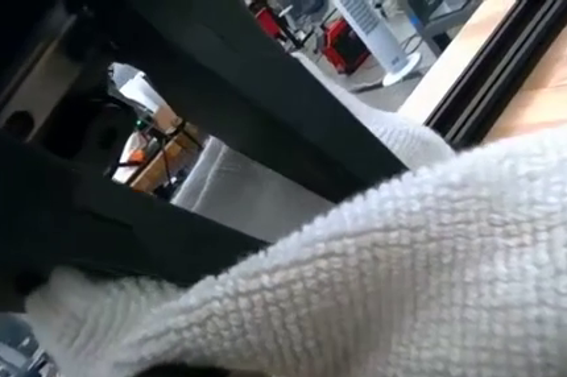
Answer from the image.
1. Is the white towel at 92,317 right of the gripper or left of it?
I'd say left.
